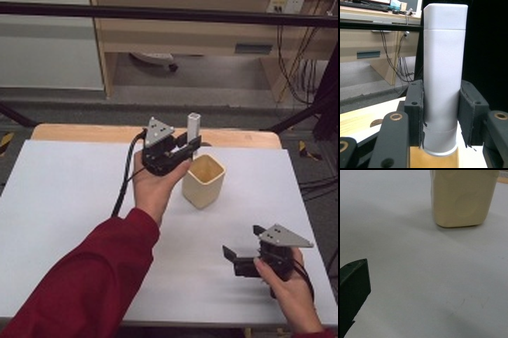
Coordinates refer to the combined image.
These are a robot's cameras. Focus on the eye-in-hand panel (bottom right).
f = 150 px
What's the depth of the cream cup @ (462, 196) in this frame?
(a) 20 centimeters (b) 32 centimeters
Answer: a
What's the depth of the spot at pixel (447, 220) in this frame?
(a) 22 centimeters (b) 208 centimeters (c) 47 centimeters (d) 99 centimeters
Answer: a
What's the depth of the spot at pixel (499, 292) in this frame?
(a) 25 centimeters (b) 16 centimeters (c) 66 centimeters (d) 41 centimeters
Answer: b
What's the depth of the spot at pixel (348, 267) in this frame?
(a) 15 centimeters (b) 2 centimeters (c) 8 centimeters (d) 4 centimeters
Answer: c
